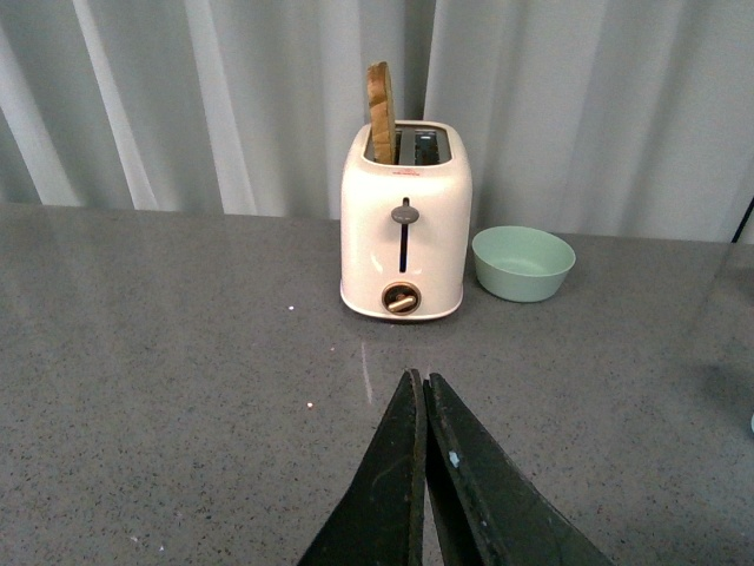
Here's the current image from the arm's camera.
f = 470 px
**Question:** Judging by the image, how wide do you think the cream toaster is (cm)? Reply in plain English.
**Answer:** Close to 12.1 centimetres.

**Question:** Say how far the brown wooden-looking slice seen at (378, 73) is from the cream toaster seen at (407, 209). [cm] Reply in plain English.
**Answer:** I'd say 15.4 centimetres.

